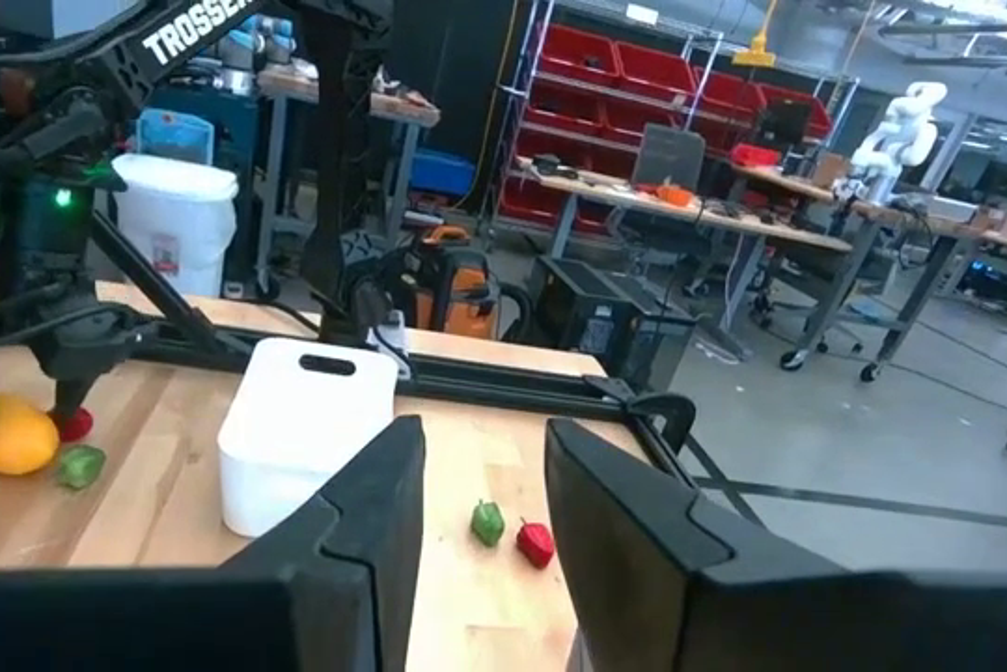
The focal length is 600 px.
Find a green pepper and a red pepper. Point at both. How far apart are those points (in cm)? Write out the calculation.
Green pepper: at (81, 463), depth ≈ 47.2 cm
Red pepper: at (532, 542), depth ≈ 50.7 cm
Gap across the image ≈ 36.9 cm
Depth gap = 50.7 - 47.2 = 3.5 cm
Straight-line distance = √(gap across the image² + depth gap²) = √(36.9² + 3.5²) = 37.1 cm
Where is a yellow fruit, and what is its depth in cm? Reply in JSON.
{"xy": [19, 447], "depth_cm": 45.5}
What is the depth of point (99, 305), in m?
0.438
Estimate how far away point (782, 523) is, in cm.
226.1
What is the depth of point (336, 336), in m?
0.670
